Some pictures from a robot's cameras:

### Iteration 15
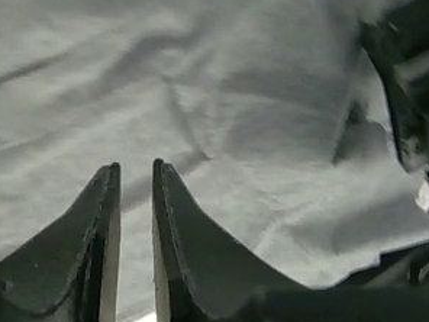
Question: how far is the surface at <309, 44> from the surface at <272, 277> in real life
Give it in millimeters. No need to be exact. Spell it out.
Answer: Two hundred twenty-six millimetres

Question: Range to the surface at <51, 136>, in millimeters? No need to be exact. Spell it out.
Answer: Two hundred thirty-two millimetres

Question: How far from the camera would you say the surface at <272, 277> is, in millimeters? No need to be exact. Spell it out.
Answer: Eighty millimetres


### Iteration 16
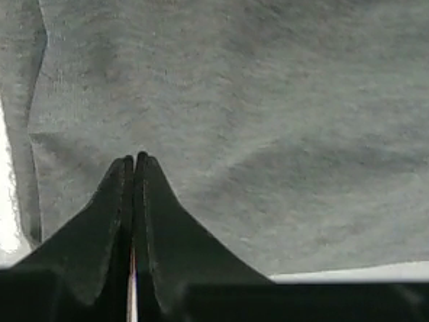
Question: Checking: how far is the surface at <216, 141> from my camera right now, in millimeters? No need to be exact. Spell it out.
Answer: One hundred ninety-six millimetres

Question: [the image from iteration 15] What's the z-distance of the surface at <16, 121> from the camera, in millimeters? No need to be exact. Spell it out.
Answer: Two hundred eighteen millimetres

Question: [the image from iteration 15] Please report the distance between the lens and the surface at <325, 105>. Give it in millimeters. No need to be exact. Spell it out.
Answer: Three hundred twenty-three millimetres

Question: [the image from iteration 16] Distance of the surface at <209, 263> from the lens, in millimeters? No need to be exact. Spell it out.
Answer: Eighty-five millimetres

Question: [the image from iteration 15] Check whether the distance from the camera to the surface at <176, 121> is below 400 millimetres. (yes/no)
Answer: Yes

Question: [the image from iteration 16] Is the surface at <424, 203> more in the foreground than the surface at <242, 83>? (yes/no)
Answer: No

